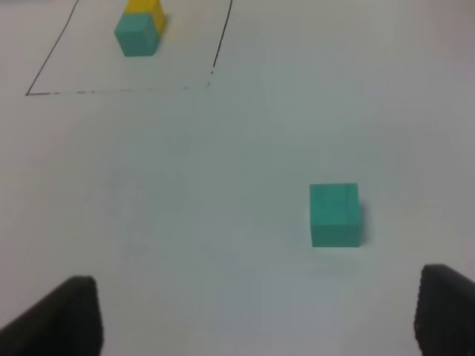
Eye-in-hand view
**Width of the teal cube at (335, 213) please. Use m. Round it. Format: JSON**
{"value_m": 0.04}

